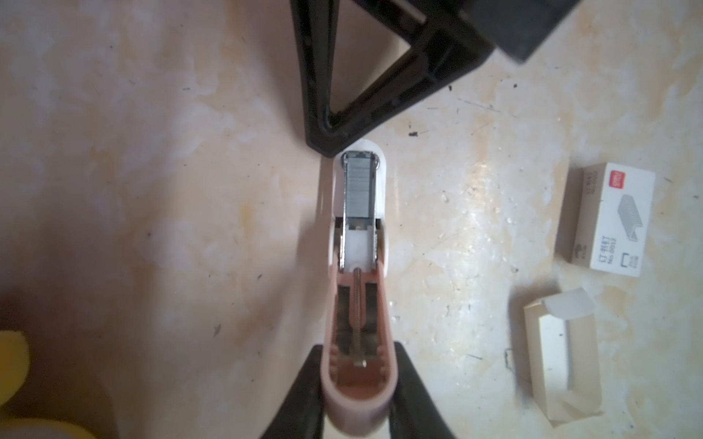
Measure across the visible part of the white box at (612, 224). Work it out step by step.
True size ≈ 5.4 cm
Opposite edges: (605, 271), (621, 165)
Apparent size = √((621 − 605)² + (271 − 165)²) = 107 px
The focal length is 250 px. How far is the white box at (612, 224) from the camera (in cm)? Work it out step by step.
Distance from the camera = focal length × true size / apparent size = 250 × 5.4 / 107 = 12.6 cm
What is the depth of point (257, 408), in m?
0.13
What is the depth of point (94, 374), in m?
0.13
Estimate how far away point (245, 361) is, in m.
0.13
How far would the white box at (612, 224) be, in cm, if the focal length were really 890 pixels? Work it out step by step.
Distance from the camera = focal length × true size / apparent size = 890 × 5.4 / 107 = 44.9 cm
